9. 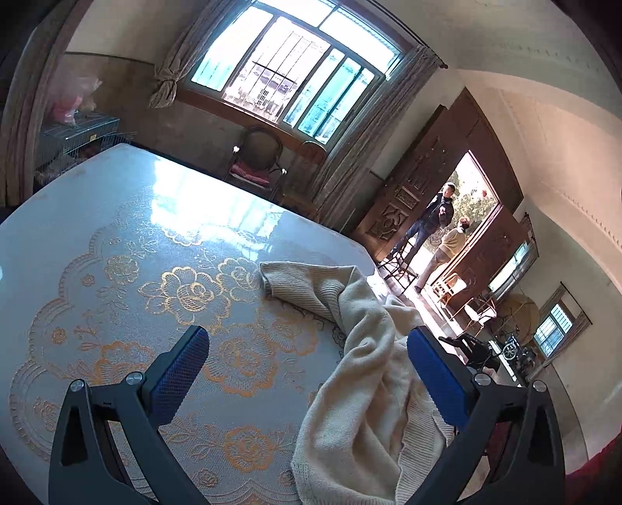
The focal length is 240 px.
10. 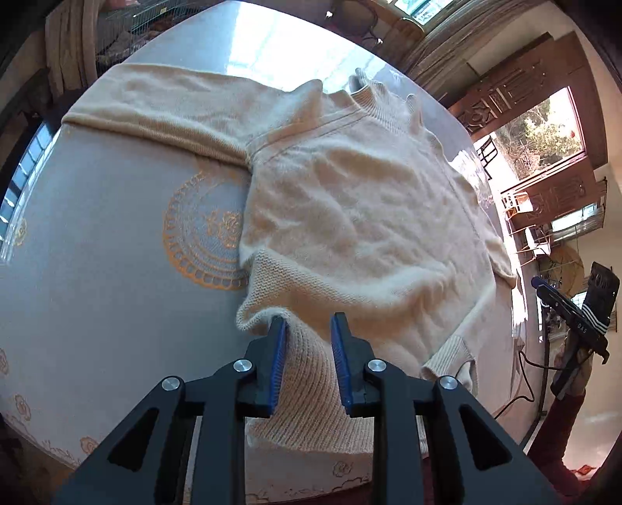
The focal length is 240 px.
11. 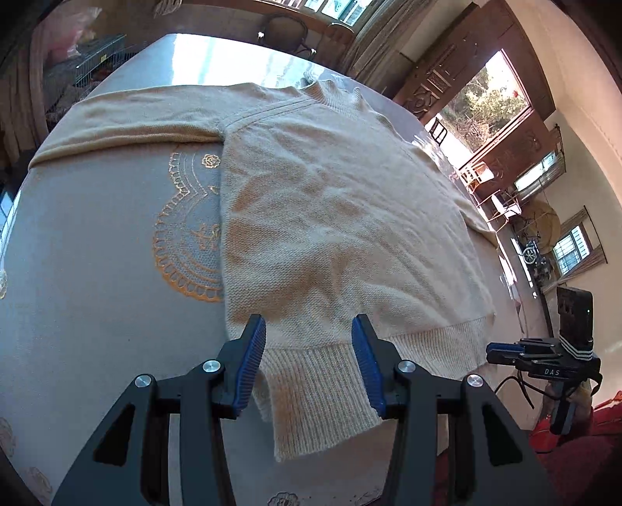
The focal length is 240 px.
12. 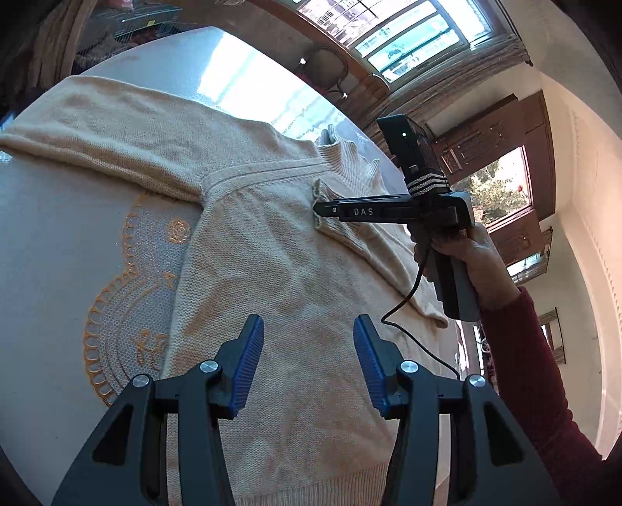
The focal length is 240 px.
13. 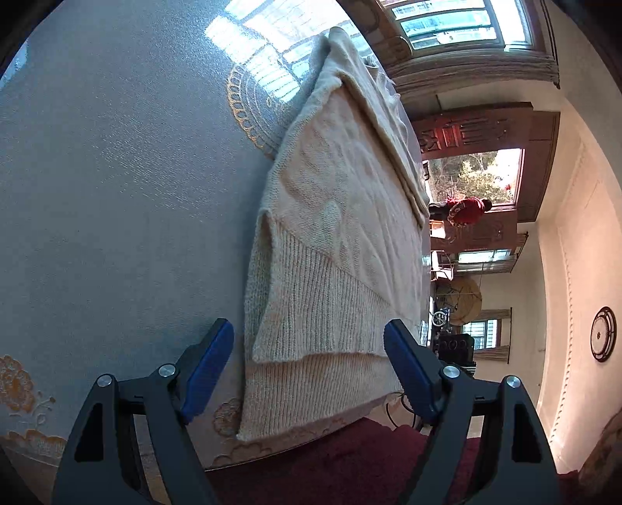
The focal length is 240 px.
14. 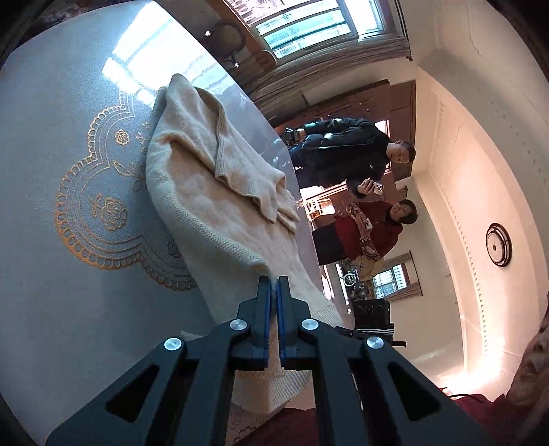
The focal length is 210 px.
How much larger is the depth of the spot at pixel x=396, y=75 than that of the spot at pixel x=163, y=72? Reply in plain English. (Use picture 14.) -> The spot at pixel x=396, y=75 sits 161.5 cm further back.
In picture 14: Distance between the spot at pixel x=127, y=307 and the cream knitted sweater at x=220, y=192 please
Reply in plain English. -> 20.2 cm or so.
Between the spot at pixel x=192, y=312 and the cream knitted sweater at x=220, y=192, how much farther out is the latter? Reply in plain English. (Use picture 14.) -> Roughly 9.7 cm farther from the camera.
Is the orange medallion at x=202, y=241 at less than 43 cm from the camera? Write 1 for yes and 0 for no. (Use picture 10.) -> 1
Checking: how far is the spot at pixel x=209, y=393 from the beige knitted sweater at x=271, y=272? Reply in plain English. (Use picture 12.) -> 15.1 cm or so.
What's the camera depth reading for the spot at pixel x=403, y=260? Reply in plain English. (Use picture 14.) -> The spot at pixel x=403, y=260 sits about 467.3 cm away.
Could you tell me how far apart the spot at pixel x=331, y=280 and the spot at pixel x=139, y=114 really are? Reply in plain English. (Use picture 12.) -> About 27.3 cm, straight-line.
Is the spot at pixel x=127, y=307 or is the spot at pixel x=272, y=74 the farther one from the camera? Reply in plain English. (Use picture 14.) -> My answer is the spot at pixel x=272, y=74.
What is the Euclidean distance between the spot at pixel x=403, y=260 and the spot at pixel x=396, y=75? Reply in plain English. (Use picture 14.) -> That's roughly 440.2 cm.
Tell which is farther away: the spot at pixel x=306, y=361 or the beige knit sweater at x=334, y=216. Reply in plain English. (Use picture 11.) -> I think the beige knit sweater at x=334, y=216.
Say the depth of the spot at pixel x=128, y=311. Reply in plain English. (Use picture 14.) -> It's roughly 13.3 cm from the lens.
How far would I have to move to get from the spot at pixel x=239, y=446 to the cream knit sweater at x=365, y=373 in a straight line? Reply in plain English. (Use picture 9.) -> Best guess: 19.6 cm.
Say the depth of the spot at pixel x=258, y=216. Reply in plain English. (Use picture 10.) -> That's 19.5 cm.
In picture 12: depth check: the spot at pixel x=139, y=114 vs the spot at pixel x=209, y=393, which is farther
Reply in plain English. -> The spot at pixel x=139, y=114 is further.
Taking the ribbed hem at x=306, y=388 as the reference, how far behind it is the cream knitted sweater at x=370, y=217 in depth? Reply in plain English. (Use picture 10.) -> My estimate is 13.4 cm.
